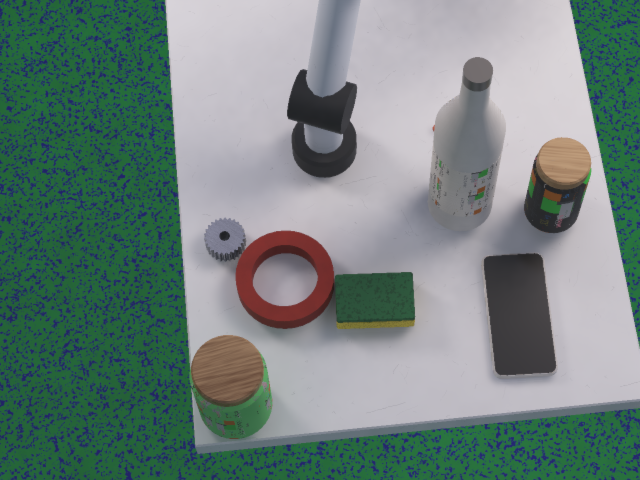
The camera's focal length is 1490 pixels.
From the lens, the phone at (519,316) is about 1.69 meters away.
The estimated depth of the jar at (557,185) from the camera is 1.63 meters.
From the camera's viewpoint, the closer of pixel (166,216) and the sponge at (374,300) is the sponge at (374,300).
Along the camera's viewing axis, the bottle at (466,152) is 1.57 meters out.
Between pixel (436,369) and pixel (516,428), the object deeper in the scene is pixel (516,428).
